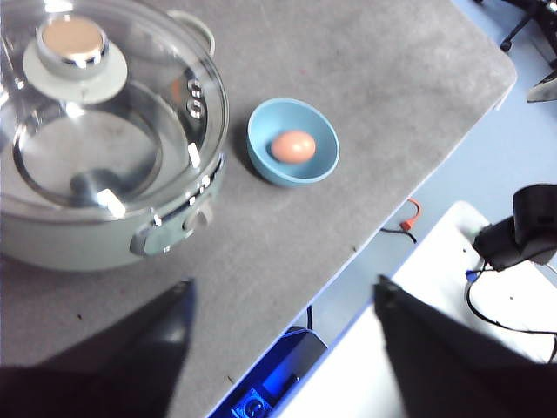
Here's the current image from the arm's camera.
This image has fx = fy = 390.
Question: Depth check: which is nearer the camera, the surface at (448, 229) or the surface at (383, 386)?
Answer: The surface at (383, 386)

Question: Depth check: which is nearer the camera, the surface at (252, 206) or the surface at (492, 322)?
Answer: The surface at (252, 206)

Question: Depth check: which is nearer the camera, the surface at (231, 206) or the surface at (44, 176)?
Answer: The surface at (44, 176)

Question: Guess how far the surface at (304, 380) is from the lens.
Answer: About 472 millimeters

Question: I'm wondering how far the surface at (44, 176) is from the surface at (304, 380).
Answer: About 359 millimeters

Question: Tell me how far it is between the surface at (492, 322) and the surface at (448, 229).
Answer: About 167 millimeters

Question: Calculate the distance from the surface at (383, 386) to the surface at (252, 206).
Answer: About 271 millimeters

